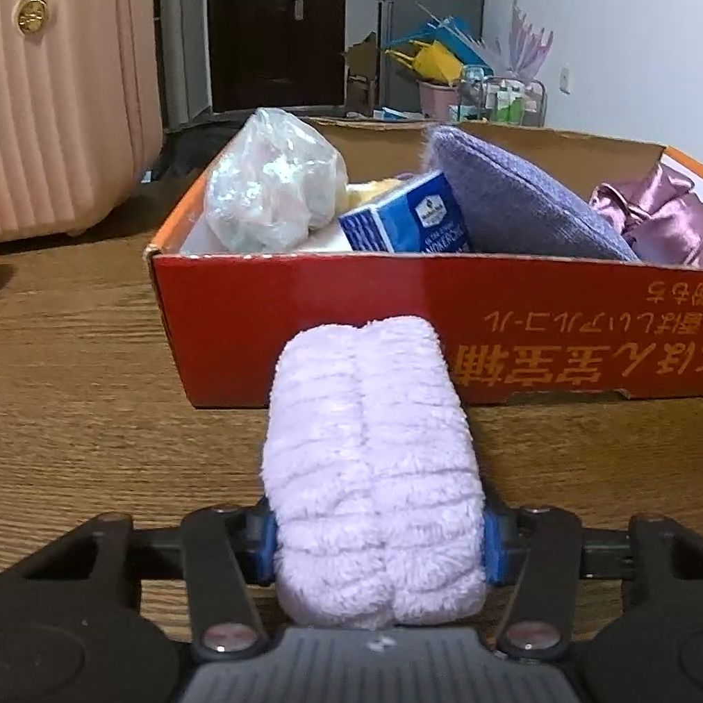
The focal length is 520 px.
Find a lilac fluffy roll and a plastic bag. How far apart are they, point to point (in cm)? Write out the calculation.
Lilac fluffy roll: pixel (369, 451), depth ≈ 12.3 cm
Plastic bag: pixel (276, 180), depth ≈ 19.9 cm
Gap across the image ≈ 10.3 cm
Depth gap = 19.9 - 12.3 = 7.6 cm
Total distance = √(gap across the image² + depth gap²) = √(10.3² + 7.6²) = 12.8 cm
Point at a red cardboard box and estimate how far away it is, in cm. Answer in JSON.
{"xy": [526, 312], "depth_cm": 17.9}
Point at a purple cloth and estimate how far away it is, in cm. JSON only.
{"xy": [519, 201], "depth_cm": 17.6}
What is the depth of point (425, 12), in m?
2.297
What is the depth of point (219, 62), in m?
3.862
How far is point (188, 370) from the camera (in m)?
0.191
